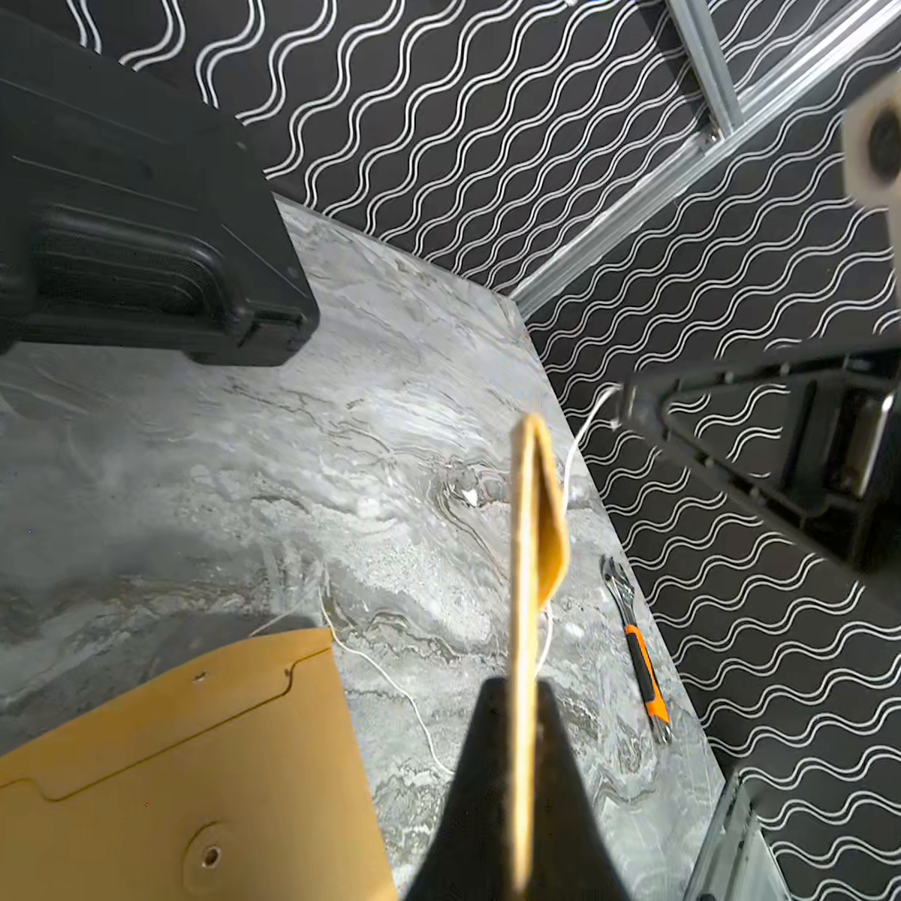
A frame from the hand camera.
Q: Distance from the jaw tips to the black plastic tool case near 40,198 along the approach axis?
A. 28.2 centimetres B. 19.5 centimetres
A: B
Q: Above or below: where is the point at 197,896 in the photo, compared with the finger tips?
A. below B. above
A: A
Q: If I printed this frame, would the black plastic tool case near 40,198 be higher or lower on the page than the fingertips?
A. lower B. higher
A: B
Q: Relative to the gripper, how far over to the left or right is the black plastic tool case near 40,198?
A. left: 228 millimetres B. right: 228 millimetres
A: A
